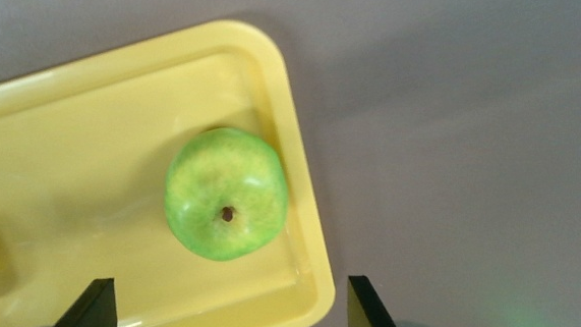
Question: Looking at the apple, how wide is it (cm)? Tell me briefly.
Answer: Something like 7.4 cm.

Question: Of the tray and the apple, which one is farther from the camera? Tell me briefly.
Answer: The tray, I'd say.

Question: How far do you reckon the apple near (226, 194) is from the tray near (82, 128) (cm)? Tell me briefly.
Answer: Just about 11.4 cm.

